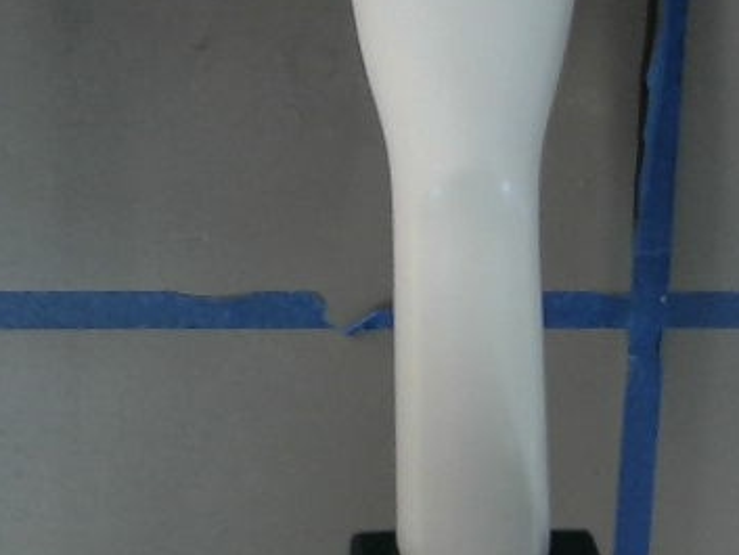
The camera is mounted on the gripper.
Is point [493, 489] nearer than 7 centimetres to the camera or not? no
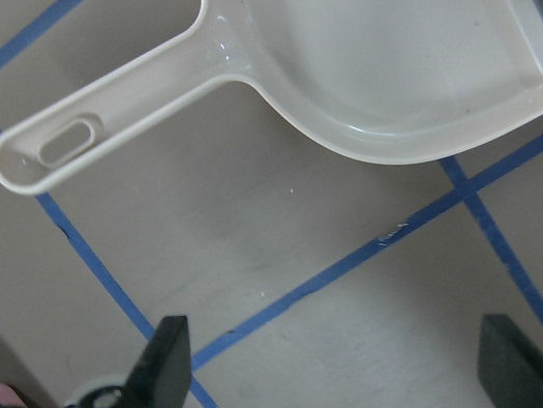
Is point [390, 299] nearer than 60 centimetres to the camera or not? yes
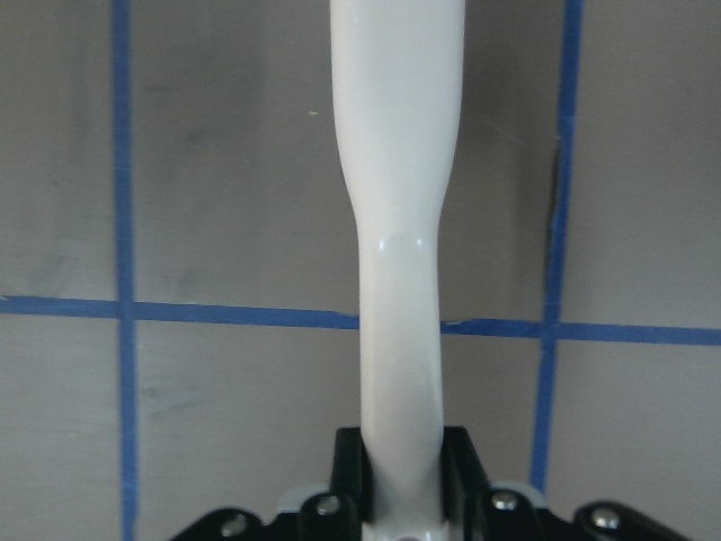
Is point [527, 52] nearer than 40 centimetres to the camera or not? yes
